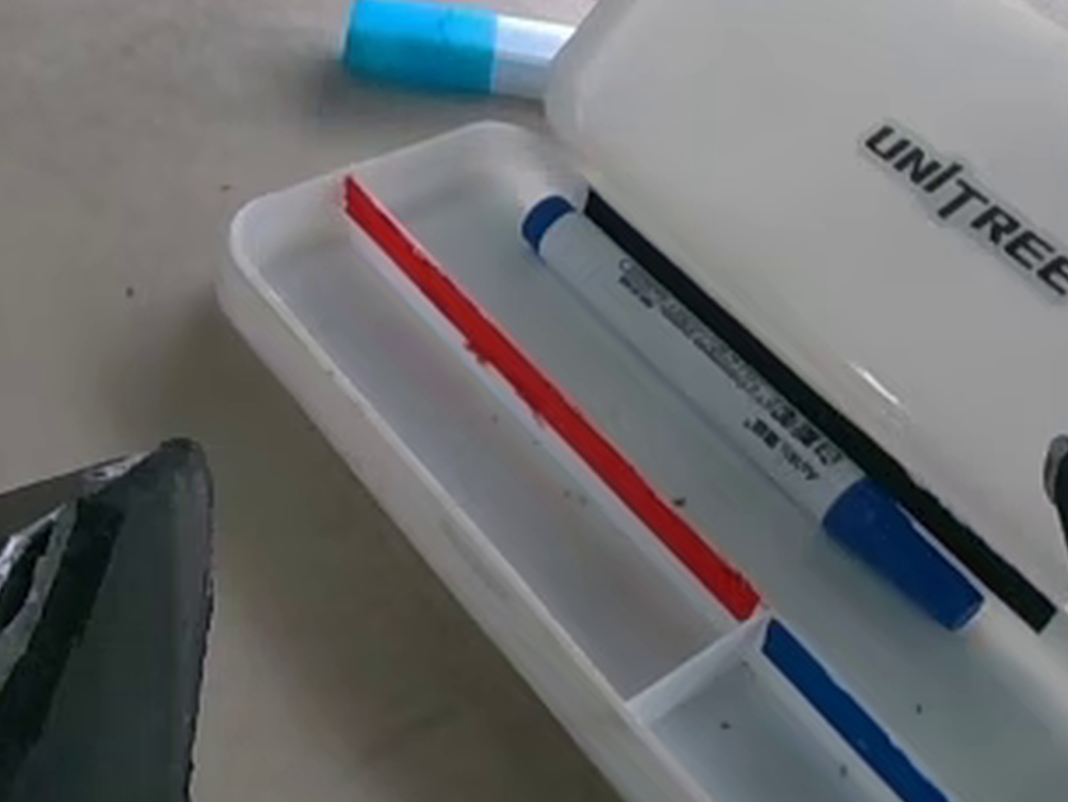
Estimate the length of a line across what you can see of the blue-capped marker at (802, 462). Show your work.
True size ~ 12.2 cm
Edge pixels: (534, 212), (969, 618)
Apparent size = sqrt((969 - 534)**2 + (618 - 212)**2) = 595 px
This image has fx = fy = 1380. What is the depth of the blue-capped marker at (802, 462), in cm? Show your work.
Depth = focal length * true size / apparent size = 1380 * 12.2 / 595 = 28.3 cm
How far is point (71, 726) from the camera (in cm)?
7.0
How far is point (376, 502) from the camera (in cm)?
25.6
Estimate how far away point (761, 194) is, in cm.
28.7
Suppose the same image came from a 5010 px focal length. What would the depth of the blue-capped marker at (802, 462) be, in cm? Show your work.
Depth = focal length * true size / apparent size = 5010 * 12.2 / 595 = 102.7 cm
